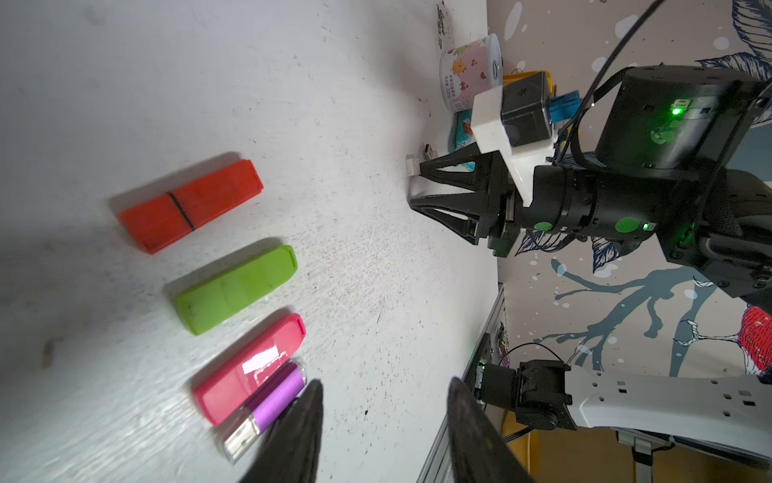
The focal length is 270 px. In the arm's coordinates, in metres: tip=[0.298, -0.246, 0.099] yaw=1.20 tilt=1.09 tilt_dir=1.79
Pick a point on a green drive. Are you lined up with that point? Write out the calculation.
Green drive: at (236, 289)
Going straight down, the gripper lands at: (256, 349)
Gap right in the image: about -0.012 m
Gap up in the image: about 0.030 m
Image right, in the arm's axes = (cos(yaw), sin(yaw)) = (cos(1.20), sin(1.20)) = (0.362, 0.932)
Image up, in the arm's axes = (-sin(yaw), cos(yaw)) = (-0.932, 0.362)
Move = gap right * image right + gap up * image up = -0.012 * (0.362, 0.932) + 0.030 * (-0.932, 0.362) = (-0.032, 0.000) m
New position = tip + move = (0.298, -0.246) + (-0.032, 0.000) = (0.266, -0.246) m
Distance to move = sqrt((-0.032)^2 + 0.000^2) = 0.032 m
Lined up (within 0.02 m)? 0.032 >= 0.02, so no
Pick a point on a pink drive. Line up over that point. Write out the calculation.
Pink drive: at (250, 368)
Going straight down, the gripper lands at: (256, 349)
Gap right in the image: about -0.003 m
Gap up in the image: about -0.008 m
Image right, in the arm's axes = (cos(yaw), sin(yaw)) = (cos(1.20), sin(1.20)) = (0.362, 0.932)
Image up, in the arm's axes = (-sin(yaw), cos(yaw)) = (-0.932, 0.362)
Move = gap right * image right + gap up * image up = -0.003 * (0.362, 0.932) + (-0.008) * (-0.932, 0.362) = (0.006, -0.006) m
New position = tip + move = (0.298, -0.246) + (0.006, -0.006) = (0.304, -0.252) m
Distance to move = sqrt(0.006^2 + (-0.006)^2) = 0.008 m
Lined up before the move (within 0.02 m)? 0.008 < 0.02, so yes
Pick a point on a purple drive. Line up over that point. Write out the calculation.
Purple drive: at (271, 401)
Going straight down, the gripper lands at: (256, 349)
Gap right in the image: about 0.010 m
Gap up in the image: about -0.028 m
Image right, in the arm's axes = (cos(yaw), sin(yaw)) = (cos(1.20), sin(1.20)) = (0.362, 0.932)
Image up, in the arm's axes = (-sin(yaw), cos(yaw)) = (-0.932, 0.362)
Move = gap right * image right + gap up * image up = 0.010 * (0.362, 0.932) + (-0.028) * (-0.932, 0.362) = (0.030, -0.001) m
New position = tip + move = (0.298, -0.246) + (0.030, -0.001) = (0.328, -0.247) m
Distance to move = sqrt(0.030^2 + (-0.001)^2) = 0.030 m
Lined up before the move (within 0.02 m)? 0.030 >= 0.02, so no
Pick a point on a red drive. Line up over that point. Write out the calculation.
Red drive: at (190, 207)
Going straight down, the gripper lands at: (256, 349)
Gap right in the image: about -0.032 m
Gap up in the image: about 0.063 m
Image right, in the arm's axes = (cos(yaw), sin(yaw)) = (cos(1.20), sin(1.20)) = (0.362, 0.932)
Image up, in the arm's axes = (-sin(yaw), cos(yaw)) = (-0.932, 0.362)
Move = gap right * image right + gap up * image up = -0.032 * (0.362, 0.932) + 0.063 * (-0.932, 0.362) = (-0.070, -0.007) m
New position = tip + move = (0.298, -0.246) + (-0.070, -0.007) = (0.228, -0.253) m
Distance to move = sqrt((-0.070)^2 + (-0.007)^2) = 0.070 m
Lined up before the move (within 0.02 m)? 0.070 >= 0.02, so no
